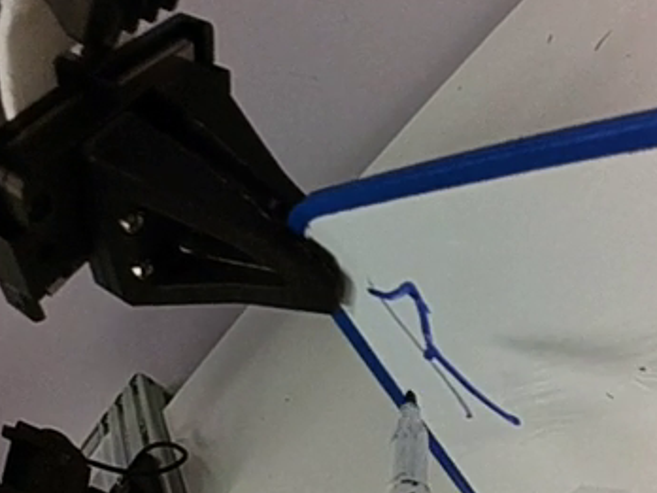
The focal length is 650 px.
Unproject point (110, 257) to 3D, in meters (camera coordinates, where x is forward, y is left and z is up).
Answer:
(0.195, 0.068, -0.003)

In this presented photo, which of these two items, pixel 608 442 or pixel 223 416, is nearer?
pixel 608 442

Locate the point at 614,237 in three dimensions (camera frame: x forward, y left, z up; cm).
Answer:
(11.6, -5.4, 0.2)

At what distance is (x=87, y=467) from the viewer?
464mm

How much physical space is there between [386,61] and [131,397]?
1.394 feet

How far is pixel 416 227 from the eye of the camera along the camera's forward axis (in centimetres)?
14.7

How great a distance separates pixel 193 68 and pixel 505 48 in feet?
1.518

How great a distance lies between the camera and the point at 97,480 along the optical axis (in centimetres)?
60.0

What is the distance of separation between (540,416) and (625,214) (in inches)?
2.99

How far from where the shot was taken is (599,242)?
0.119 meters

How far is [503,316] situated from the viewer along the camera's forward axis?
0.150 meters

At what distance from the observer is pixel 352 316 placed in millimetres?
186

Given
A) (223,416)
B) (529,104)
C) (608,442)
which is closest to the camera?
(608,442)

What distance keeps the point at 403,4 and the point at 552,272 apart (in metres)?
0.526

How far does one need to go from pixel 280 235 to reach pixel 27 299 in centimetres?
8.4

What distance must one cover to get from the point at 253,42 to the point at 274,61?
2.6 centimetres

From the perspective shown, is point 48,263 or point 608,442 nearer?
point 608,442

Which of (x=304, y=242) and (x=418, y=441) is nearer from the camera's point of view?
(x=418, y=441)

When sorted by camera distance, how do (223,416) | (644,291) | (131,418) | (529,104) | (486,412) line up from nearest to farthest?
(644,291) → (486,412) → (529,104) → (223,416) → (131,418)

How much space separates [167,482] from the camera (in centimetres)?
53.2

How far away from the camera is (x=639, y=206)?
10.8cm

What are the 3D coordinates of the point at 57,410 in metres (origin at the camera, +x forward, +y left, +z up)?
(0.630, 0.287, -0.166)

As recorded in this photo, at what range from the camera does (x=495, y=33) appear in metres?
0.617
